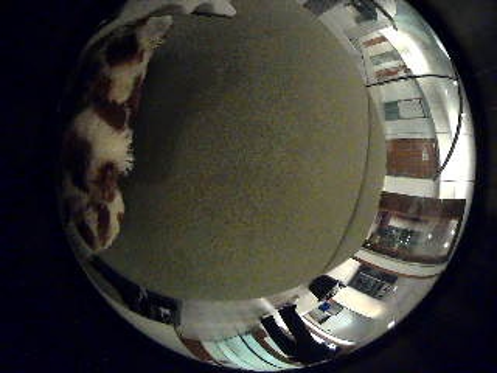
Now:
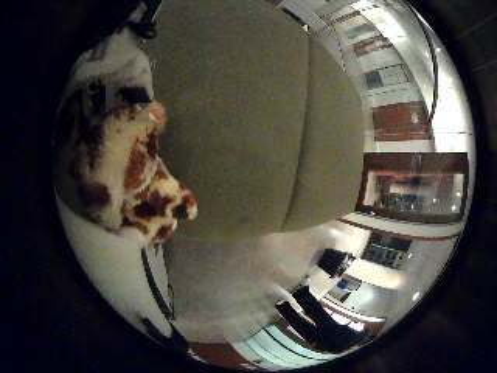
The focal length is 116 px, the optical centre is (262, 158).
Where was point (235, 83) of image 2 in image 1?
[334, 192]
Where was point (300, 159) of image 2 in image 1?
[345, 234]
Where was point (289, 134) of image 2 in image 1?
[346, 220]
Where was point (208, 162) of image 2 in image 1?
[301, 260]
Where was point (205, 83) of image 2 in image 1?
[317, 199]
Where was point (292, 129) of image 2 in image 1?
[349, 215]
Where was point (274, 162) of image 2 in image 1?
[332, 243]
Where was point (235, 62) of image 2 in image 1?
[337, 166]
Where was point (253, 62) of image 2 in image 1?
[346, 161]
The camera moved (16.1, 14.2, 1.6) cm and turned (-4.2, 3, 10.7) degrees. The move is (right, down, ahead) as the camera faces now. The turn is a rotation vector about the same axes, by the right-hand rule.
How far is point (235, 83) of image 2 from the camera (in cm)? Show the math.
In image 1: (334, 192)
Lens distortion: too large to triangulate
Estimated depth ≈ 16.3 cm
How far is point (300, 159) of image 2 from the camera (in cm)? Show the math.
In image 1: (345, 234)
Lens distortion: too large to triangulate
Estimated depth ≈ 24.2 cm
